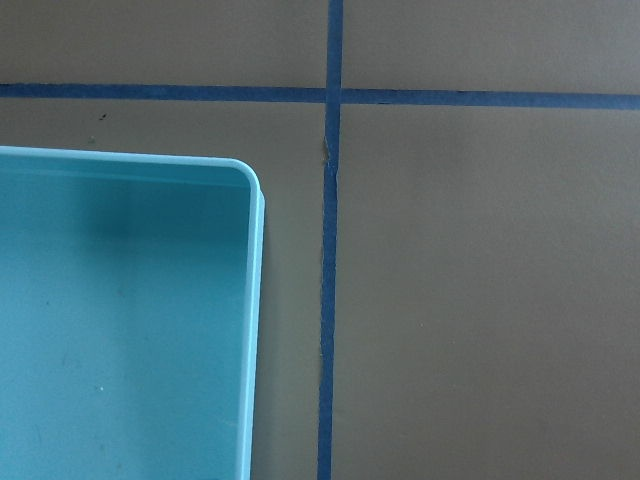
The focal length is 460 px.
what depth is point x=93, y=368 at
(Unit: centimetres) About 33.4 centimetres from the camera.
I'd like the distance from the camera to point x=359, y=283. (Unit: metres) Point x=359, y=283 sits about 0.332 metres away.
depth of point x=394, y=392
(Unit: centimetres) 33.8 centimetres.
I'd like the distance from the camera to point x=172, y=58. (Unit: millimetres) Roughly 320 millimetres.
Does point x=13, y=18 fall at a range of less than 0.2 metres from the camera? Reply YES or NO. NO
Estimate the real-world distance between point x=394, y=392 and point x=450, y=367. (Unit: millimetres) roughly 45 millimetres
